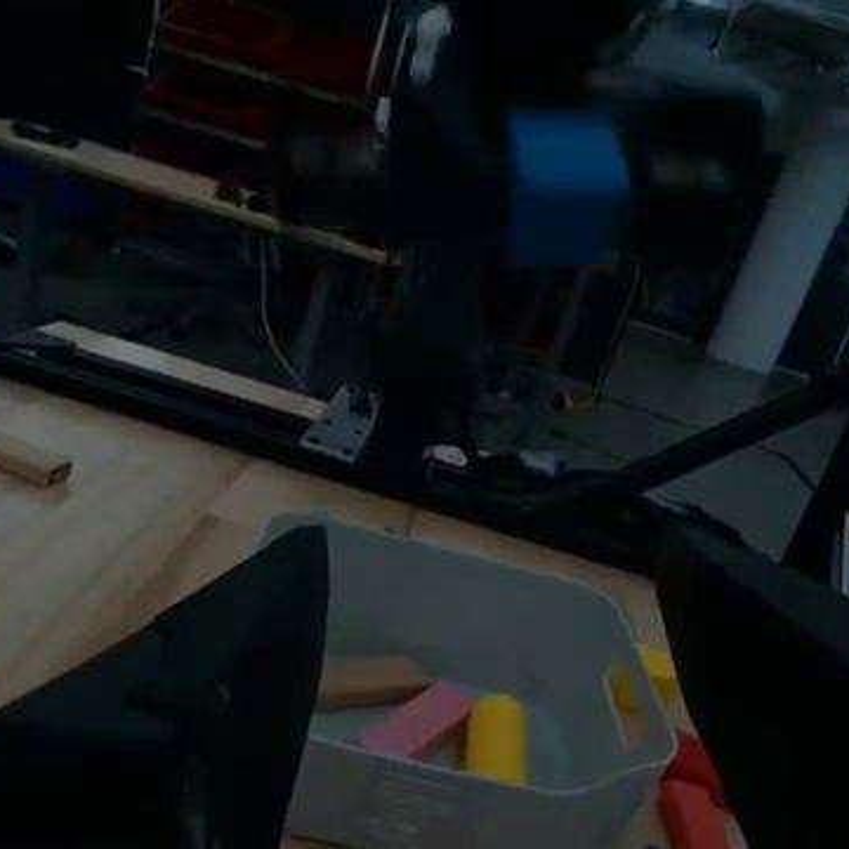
so is the pink block located at (430, 718) more than 60 cm from the fingertips in a straight line or what? Answer yes or no.
No.

Please determine whether the yellow block located at (498, 718) exceeds 60 cm in straight-line distance from the gripper's fingertips. Answer yes or no.
No.

